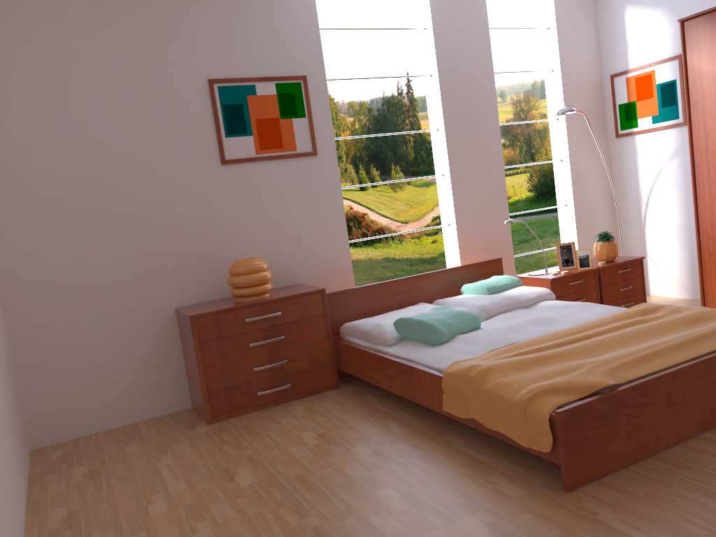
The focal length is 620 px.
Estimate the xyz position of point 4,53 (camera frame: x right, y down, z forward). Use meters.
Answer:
(-1.87, -1.14, 3.28)

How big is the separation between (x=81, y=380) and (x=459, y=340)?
6.97 feet

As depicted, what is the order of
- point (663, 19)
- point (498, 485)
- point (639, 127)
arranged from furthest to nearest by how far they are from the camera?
point (639, 127) → point (663, 19) → point (498, 485)

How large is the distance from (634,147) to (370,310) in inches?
107

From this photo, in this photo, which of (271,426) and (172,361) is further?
(172,361)

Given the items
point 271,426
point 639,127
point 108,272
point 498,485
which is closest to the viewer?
point 498,485

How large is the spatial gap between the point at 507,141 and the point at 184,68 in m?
4.20

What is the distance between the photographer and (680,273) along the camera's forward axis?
488cm

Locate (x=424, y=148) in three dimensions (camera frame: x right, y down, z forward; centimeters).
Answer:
(73, -130, 674)

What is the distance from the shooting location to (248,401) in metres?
3.53

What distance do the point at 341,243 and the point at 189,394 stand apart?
4.50ft

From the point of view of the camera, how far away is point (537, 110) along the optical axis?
6.90 metres

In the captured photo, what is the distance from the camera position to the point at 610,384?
7.45ft

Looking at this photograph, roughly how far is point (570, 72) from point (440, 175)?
1.50 m

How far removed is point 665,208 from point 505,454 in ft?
10.6

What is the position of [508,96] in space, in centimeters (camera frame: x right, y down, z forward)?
(167, -191, 686)

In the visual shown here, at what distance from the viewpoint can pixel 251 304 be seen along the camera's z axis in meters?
3.51

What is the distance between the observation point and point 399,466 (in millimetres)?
2571

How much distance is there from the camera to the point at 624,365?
246cm

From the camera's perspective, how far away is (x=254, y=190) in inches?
154

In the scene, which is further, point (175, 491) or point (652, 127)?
point (652, 127)

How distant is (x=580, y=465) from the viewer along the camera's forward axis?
220cm

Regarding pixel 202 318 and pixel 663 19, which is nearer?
pixel 202 318
